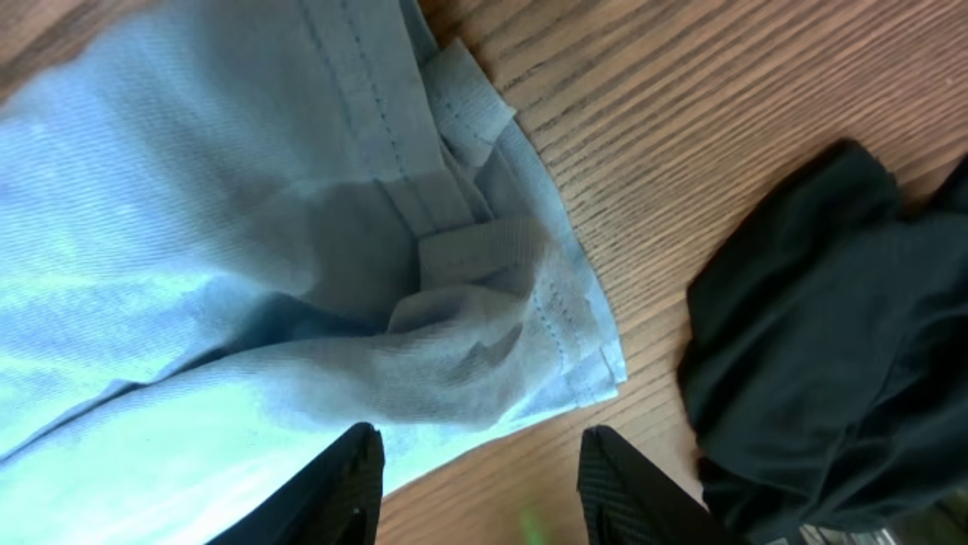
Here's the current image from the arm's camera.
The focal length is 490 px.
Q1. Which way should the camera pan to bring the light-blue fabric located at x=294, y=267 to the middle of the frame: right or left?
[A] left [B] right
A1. A

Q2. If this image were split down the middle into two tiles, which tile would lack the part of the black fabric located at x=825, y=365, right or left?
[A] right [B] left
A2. B

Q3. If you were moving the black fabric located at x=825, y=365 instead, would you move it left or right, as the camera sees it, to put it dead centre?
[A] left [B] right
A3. A

